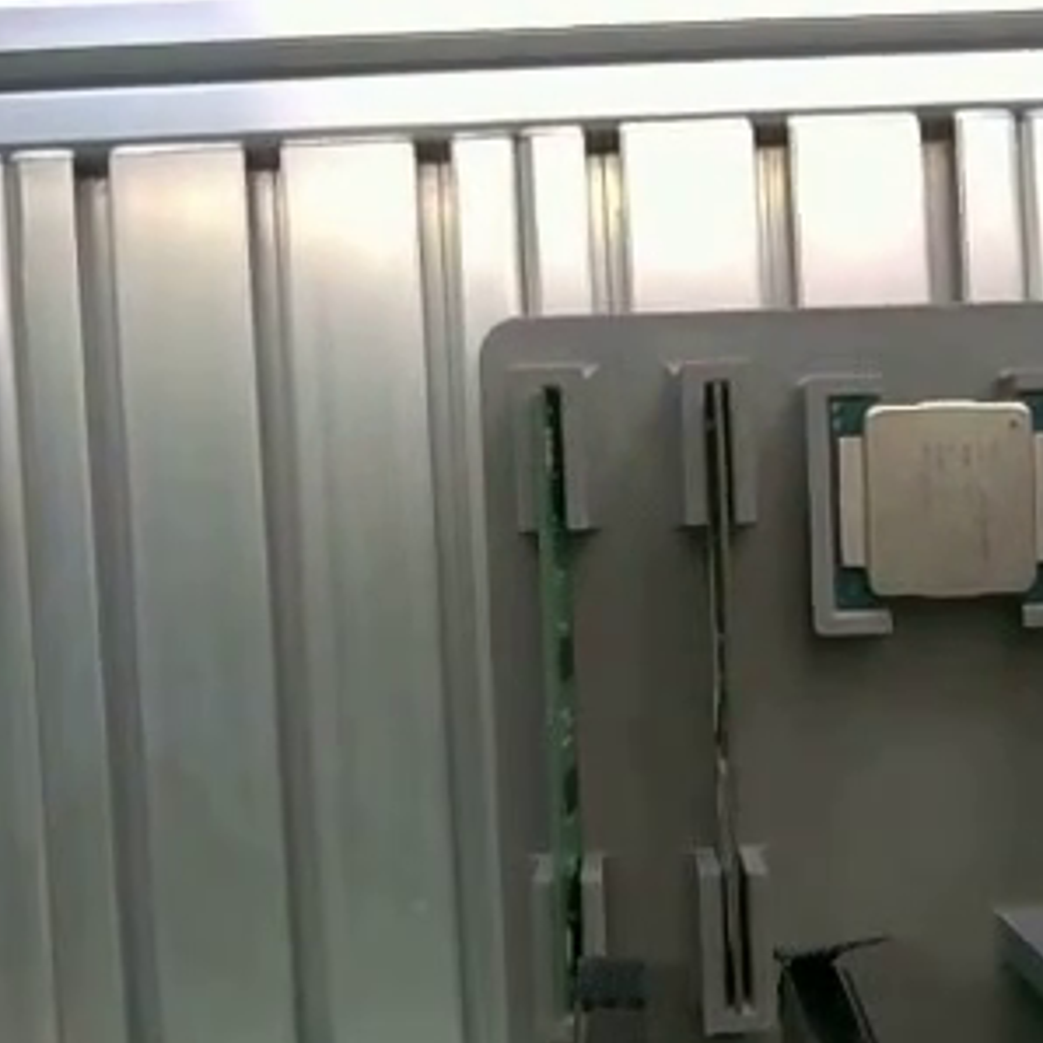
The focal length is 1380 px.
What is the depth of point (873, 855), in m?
0.321
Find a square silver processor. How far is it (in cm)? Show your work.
Location: (950, 470)
Edges: (950, 404), (950, 596)
Apparent size = 596 - 404 = 192 px
Actual size: about 4.3 cm
Distance = focal length * actual size / apparent size = 1380 * 4.3 / 192 = 30.9 cm
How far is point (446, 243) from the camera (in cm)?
32.7
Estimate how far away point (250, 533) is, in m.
0.322
